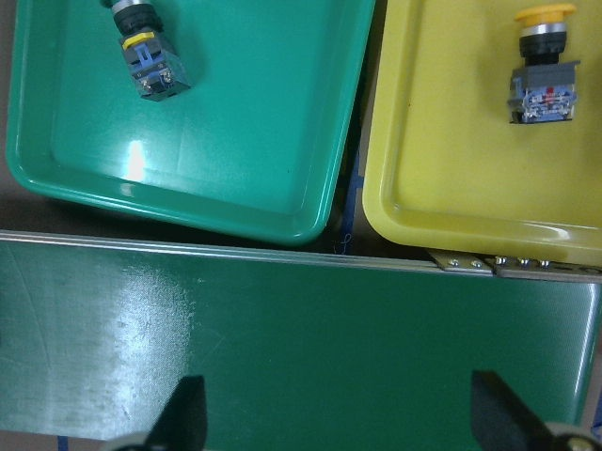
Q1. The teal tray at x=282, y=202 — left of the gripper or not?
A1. Yep

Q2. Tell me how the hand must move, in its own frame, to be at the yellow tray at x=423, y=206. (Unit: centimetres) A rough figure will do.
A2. 8 cm right, 5 cm up, 19 cm forward

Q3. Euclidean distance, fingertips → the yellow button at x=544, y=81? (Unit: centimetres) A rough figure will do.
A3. 26 cm

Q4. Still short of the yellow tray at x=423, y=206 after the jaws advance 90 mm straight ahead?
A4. Yep

